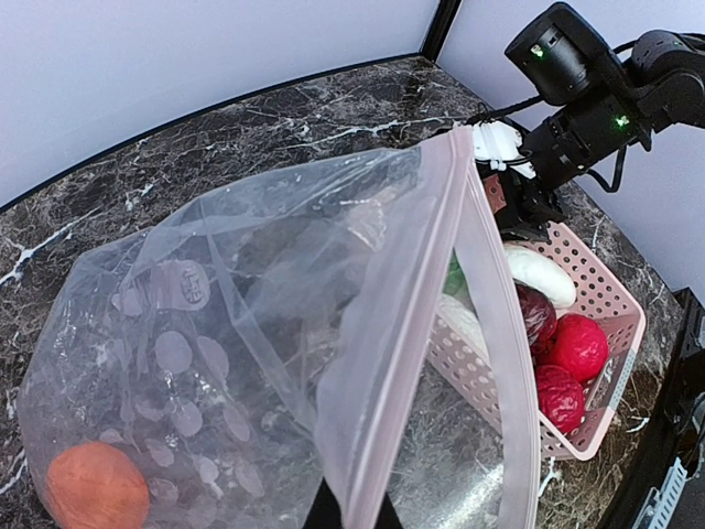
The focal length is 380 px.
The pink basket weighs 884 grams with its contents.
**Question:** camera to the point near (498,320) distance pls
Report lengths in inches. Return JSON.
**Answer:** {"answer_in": 4.6}

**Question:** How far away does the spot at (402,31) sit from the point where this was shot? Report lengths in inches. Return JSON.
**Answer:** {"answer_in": 24.6}

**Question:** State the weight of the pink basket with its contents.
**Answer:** 884 grams

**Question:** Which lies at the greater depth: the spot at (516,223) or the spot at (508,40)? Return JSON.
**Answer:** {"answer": "spot at (508,40)"}

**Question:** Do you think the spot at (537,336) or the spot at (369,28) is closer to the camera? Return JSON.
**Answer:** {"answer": "spot at (537,336)"}

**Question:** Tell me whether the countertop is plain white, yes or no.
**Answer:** No, it isn't.

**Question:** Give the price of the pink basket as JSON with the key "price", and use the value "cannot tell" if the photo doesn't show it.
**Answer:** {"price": "cannot tell"}

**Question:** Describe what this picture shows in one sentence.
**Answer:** A clear plastic bag with a round orange item in it is held open over a dark marbled surface, while a black robotic arm reaches into a pink perforated basket of red, white and other produce-like items.

